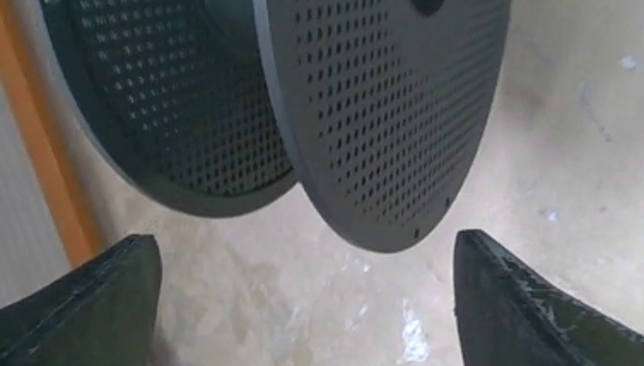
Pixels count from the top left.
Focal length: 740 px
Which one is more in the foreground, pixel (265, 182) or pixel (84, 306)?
Pixel (84, 306).
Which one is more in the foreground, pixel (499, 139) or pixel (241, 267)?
Pixel (499, 139).
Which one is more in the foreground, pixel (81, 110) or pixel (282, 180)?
Pixel (81, 110).
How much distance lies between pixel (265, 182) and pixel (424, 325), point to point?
About 13.2 cm.
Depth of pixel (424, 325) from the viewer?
About 34.4 cm.
